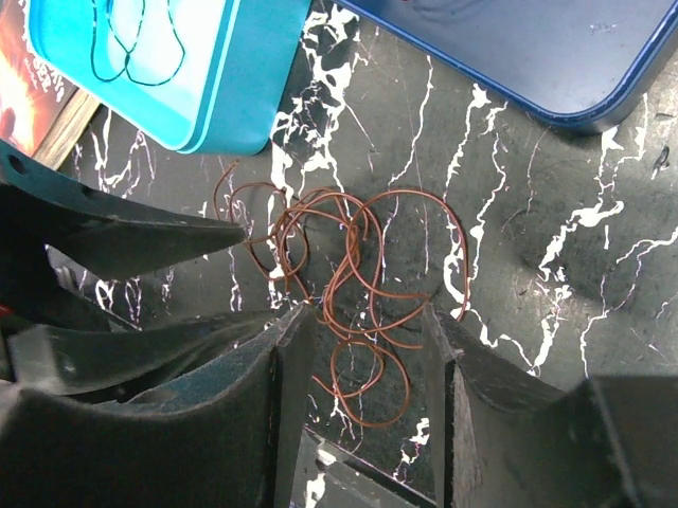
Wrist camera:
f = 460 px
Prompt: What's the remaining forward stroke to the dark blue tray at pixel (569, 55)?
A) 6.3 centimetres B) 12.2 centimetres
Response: B) 12.2 centimetres

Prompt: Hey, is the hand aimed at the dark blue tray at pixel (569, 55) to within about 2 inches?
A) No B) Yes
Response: A) No

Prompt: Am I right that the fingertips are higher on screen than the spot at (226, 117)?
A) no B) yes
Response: A) no

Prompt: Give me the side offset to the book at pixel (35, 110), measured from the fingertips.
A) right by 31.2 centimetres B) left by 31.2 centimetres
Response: B) left by 31.2 centimetres

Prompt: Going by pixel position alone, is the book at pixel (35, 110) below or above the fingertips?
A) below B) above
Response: B) above

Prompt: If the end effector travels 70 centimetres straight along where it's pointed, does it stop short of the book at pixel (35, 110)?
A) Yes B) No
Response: B) No

